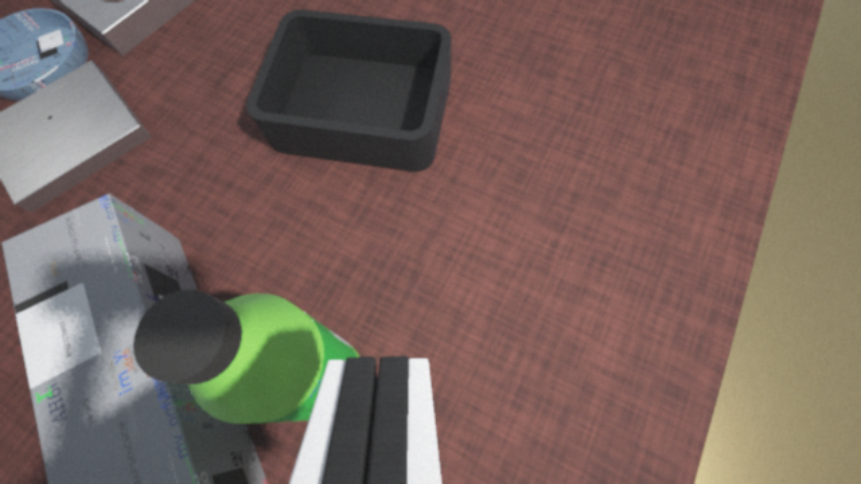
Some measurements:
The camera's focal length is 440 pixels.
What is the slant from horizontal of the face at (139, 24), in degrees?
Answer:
90 degrees
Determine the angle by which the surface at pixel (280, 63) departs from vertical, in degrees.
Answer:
1 degree
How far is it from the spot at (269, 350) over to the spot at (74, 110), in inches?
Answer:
14 inches
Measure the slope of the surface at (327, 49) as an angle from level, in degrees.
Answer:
89 degrees
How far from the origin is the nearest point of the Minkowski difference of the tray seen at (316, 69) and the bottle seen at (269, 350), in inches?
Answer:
6 inches
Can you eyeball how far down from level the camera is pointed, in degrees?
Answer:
68 degrees
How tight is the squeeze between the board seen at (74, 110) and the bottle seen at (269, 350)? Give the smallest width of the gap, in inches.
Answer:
10 inches
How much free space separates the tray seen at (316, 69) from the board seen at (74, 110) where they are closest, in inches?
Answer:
4 inches
